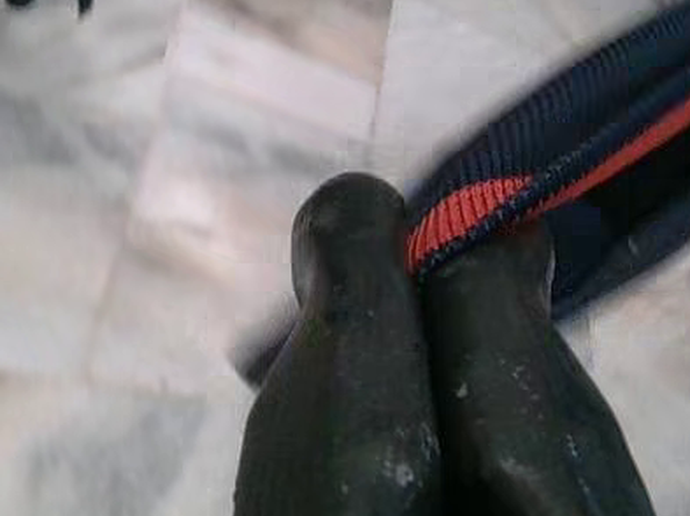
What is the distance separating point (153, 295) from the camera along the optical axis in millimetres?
802

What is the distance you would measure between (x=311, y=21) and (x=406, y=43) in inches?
5.97

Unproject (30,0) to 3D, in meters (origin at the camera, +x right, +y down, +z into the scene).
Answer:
(-0.374, -0.306, 0.817)

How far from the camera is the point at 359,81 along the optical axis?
1019mm

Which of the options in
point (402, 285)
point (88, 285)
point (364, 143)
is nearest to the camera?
point (402, 285)

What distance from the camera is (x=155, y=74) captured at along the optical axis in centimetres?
93.9

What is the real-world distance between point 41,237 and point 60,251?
0.093ft

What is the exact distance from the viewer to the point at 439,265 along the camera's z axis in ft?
0.253

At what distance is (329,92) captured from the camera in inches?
39.23

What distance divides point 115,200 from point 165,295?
13.7 cm

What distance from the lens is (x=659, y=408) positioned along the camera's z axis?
884 millimetres

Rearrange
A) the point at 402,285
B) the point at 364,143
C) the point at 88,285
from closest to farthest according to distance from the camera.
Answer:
the point at 402,285 < the point at 88,285 < the point at 364,143

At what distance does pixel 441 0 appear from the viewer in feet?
3.769

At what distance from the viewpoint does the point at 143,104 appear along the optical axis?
911 millimetres

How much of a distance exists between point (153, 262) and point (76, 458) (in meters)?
0.226

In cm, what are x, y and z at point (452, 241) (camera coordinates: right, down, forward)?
(1.2, -0.2, 7.8)

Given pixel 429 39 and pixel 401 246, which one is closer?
pixel 401 246

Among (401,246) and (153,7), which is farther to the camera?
(153,7)

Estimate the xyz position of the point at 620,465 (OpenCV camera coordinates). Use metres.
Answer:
(0.024, 0.018, 0.063)

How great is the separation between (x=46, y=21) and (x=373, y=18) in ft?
1.575

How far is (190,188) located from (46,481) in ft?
1.189

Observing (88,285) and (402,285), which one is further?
(88,285)

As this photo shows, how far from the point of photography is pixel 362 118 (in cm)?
98.8
